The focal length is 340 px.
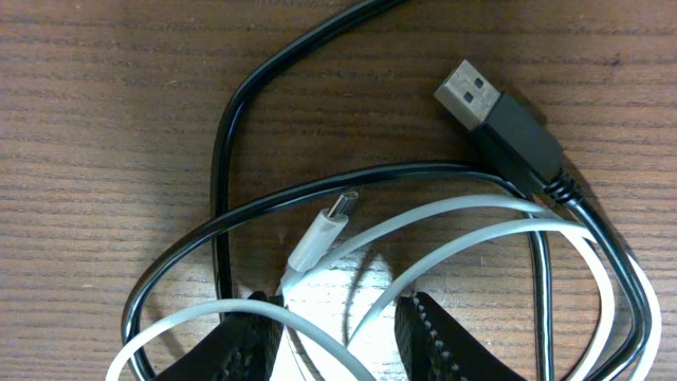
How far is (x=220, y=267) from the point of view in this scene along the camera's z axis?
0.094 m

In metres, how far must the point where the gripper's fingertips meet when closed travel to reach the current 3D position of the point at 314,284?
0.011

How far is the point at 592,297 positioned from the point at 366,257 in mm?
72

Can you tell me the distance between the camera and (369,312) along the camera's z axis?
0.318 feet

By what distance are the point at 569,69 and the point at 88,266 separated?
5.53 inches

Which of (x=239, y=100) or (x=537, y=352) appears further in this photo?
(x=537, y=352)

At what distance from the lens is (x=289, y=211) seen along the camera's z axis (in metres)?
0.094

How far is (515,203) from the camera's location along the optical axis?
0.089m

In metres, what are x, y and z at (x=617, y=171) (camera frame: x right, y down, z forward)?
(0.075, -0.005, 0.093)

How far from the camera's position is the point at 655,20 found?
8.1 centimetres

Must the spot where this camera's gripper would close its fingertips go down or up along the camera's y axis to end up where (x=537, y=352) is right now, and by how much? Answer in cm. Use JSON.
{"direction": "down", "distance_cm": 1.9}

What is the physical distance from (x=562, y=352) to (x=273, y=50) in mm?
127

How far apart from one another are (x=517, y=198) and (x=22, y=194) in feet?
0.432

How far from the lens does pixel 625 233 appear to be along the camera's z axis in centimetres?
9.8

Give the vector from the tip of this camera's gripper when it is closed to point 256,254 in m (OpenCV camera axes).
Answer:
(-0.023, -0.016, 0.003)

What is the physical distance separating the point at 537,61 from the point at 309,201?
0.221ft

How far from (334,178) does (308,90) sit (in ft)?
0.074

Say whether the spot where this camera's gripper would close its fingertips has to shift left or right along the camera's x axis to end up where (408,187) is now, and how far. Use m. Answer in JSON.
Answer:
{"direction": "right", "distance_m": 0.019}

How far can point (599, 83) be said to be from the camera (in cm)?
8.6

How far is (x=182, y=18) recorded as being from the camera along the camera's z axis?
79 mm

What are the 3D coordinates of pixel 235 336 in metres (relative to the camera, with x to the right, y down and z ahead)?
(-0.022, 0.029, 0.069)

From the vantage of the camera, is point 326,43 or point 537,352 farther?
point 537,352

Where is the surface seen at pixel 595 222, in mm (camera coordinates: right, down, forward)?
(65, 8, 88)

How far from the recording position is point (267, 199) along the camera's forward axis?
3.42 inches
